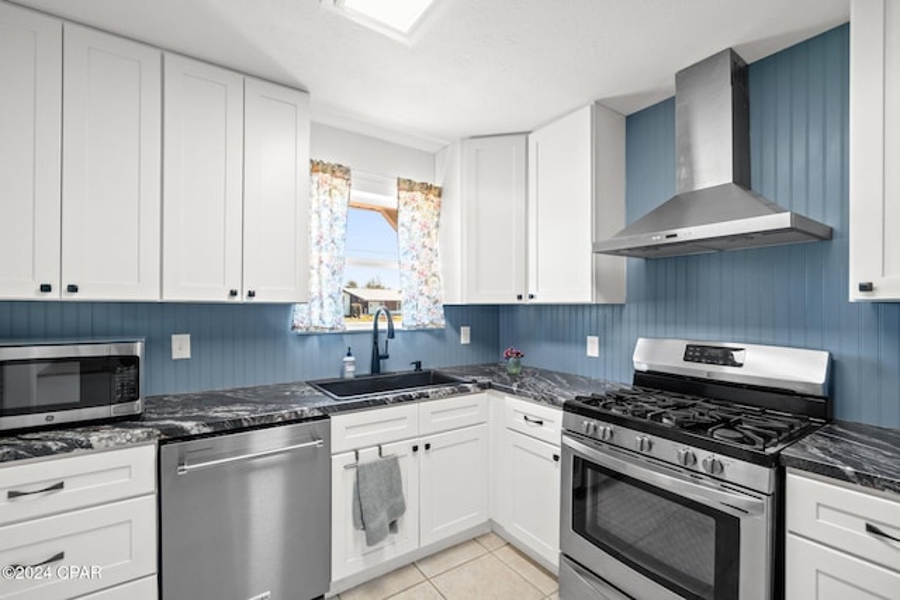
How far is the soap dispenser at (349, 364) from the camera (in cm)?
247.7
